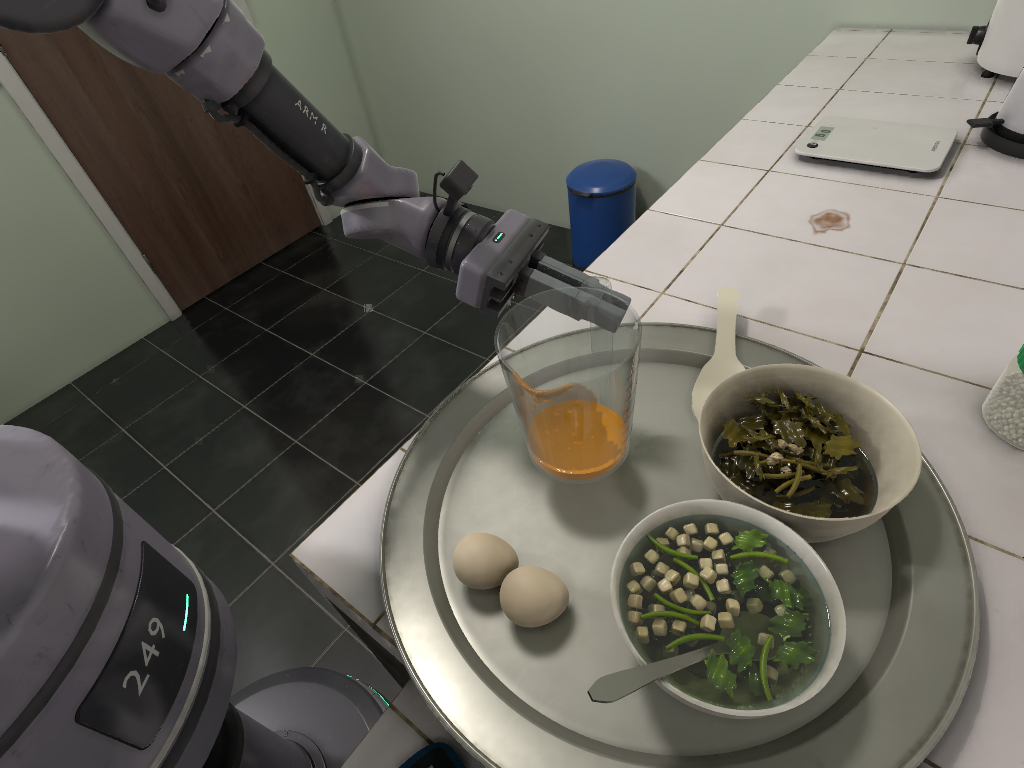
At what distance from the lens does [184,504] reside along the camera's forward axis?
169.1cm

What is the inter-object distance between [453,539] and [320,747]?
2.070 ft

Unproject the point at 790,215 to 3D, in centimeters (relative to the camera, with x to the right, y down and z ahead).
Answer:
(43.7, -26.4, 88.9)

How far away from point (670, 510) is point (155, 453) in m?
1.905

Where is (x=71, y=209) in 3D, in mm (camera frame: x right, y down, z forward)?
(-1565, -620, 2016)

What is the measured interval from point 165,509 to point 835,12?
2.301 metres

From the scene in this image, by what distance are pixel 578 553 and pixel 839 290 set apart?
51.3 cm

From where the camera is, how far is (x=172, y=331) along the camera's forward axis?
7.740 feet

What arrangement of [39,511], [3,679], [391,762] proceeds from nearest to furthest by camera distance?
[3,679] → [39,511] → [391,762]

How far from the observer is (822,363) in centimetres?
66.2

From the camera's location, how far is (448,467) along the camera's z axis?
0.619 m

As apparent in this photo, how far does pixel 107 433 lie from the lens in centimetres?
196.5

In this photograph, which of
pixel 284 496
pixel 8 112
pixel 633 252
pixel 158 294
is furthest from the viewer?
pixel 158 294

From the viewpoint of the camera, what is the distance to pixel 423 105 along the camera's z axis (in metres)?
2.564

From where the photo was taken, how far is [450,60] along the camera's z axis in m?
2.312

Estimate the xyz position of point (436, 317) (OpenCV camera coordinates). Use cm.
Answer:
(-28.9, -25.5, 217.2)

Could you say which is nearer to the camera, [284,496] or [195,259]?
[284,496]

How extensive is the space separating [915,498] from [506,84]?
2.167m

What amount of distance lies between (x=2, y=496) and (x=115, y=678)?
16.7 cm

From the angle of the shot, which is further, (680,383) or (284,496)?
(284,496)

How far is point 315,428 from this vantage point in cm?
183.9

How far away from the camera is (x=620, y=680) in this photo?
372 millimetres
